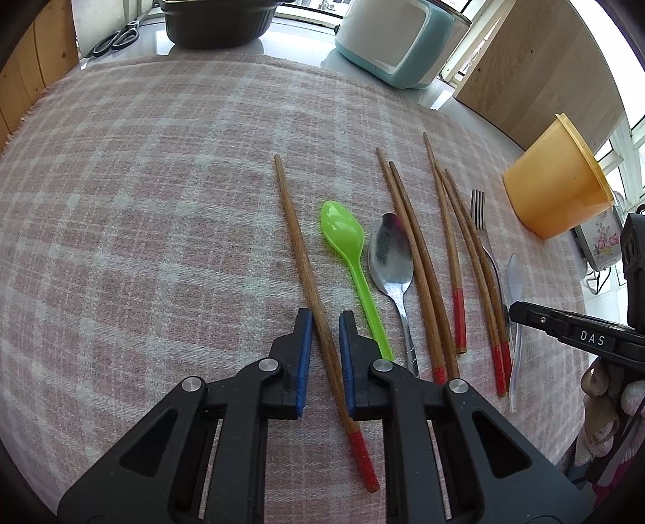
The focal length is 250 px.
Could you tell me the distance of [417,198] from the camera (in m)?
0.189

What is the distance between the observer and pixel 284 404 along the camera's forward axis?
6.4 centimetres

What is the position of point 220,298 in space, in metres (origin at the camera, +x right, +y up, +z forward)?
(-0.052, -0.022, 0.117)

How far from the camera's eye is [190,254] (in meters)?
0.119

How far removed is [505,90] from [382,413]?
562mm

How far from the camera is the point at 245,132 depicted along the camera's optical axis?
0.530 feet

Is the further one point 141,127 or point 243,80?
point 243,80

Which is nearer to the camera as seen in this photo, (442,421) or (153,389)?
(442,421)

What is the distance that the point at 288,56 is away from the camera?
23.5 centimetres

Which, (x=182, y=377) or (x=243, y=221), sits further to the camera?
(x=243, y=221)

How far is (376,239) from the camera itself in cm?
14.7

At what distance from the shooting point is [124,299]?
98mm

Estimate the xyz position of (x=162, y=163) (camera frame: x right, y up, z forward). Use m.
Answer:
(-0.107, 0.061, 0.132)

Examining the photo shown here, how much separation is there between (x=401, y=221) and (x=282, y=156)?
9.5 cm

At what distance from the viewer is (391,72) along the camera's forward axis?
0.239 meters

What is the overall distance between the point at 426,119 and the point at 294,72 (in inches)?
6.59

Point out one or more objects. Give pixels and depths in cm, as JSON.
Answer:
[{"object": "wooden chopstick", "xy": [306, 274], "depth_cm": 13.3}, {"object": "pink plaid cloth", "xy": [161, 201], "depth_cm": 12.4}]

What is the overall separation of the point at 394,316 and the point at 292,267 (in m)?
0.067
